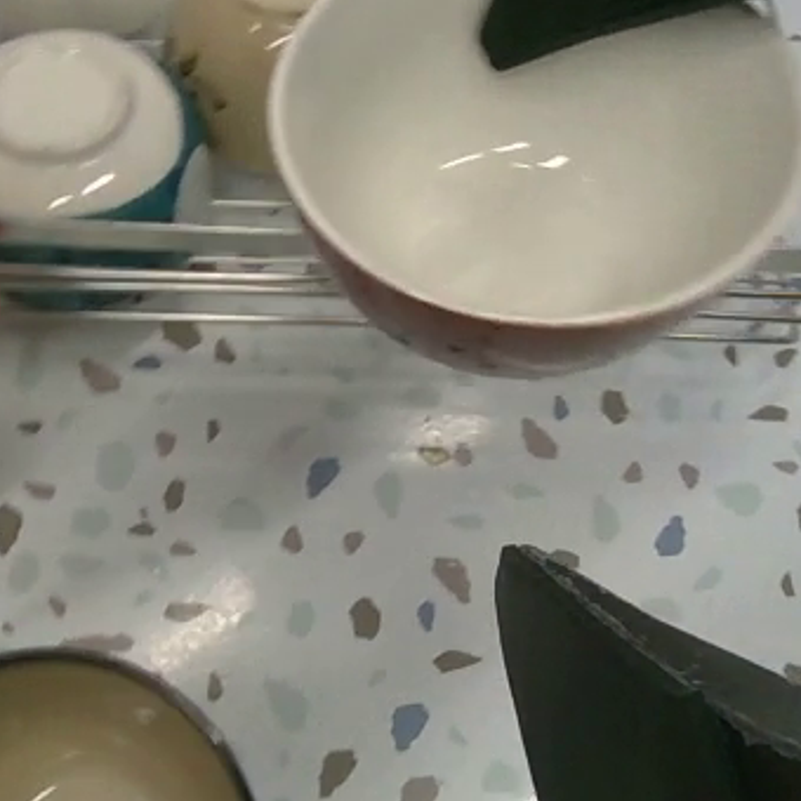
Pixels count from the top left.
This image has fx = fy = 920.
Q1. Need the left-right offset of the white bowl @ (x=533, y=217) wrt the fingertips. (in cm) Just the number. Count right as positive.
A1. +7.8

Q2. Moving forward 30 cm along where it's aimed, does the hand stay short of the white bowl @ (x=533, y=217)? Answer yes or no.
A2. no

